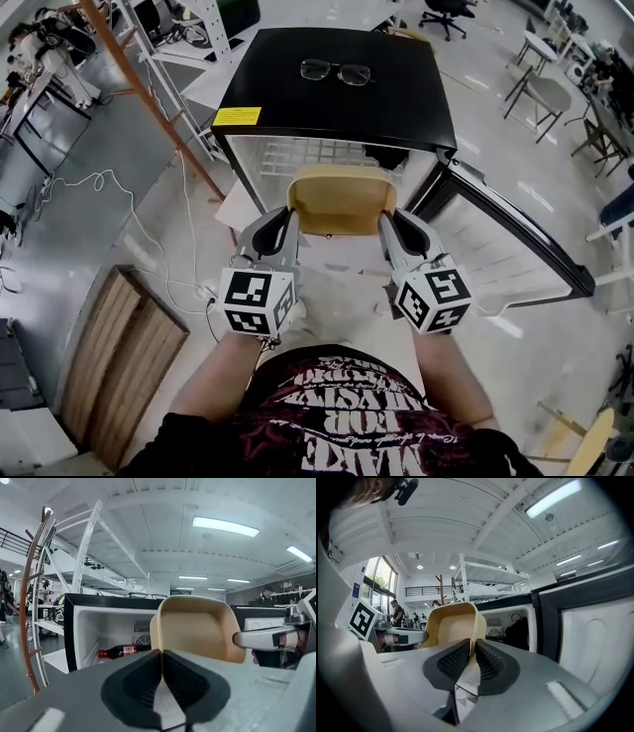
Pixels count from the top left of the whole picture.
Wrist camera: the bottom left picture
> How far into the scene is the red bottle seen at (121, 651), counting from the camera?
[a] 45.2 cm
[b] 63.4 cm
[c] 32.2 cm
c
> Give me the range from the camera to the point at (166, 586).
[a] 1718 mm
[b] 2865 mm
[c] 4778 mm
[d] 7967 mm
c
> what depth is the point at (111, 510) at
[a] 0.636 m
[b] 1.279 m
b
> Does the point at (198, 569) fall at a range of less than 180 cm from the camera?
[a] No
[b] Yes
a
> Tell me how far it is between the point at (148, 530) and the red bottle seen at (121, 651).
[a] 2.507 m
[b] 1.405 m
a
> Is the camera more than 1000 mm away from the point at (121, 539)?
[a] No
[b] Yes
b
